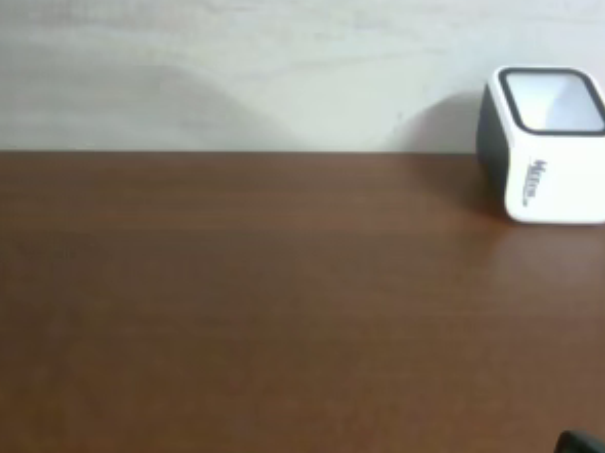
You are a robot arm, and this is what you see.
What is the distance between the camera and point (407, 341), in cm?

roughly 39.4 centimeters

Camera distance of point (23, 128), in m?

roughly 0.598 meters

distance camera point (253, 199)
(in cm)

roughly 54.1 centimeters

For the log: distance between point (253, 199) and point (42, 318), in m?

roughly 0.207 meters

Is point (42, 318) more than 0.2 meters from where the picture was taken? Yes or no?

yes

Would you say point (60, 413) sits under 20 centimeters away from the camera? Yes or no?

no

